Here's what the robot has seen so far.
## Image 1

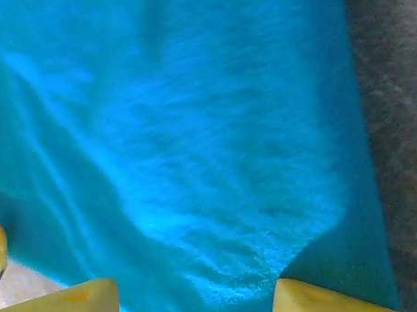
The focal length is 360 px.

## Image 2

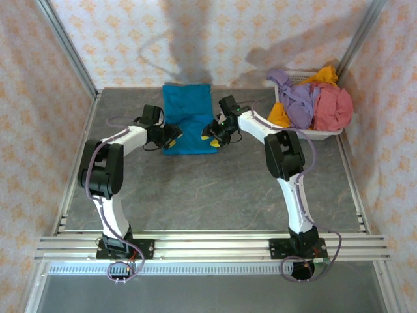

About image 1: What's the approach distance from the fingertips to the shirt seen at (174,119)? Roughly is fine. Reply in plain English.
The gripper's remaining advance to be level with the shirt seen at (174,119) is 2 cm.
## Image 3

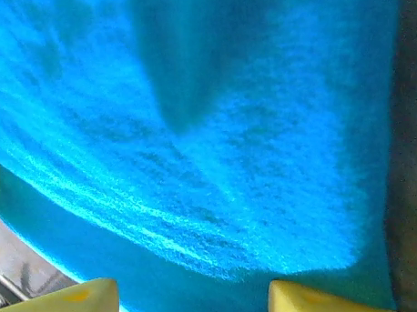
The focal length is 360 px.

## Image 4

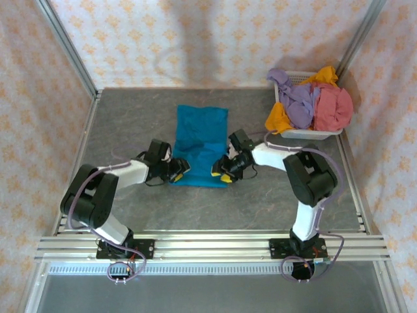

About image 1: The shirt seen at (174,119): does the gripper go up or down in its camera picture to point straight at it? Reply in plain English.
To aim directly at the shirt seen at (174,119), the end effector must shift, in its own camera frame, up.
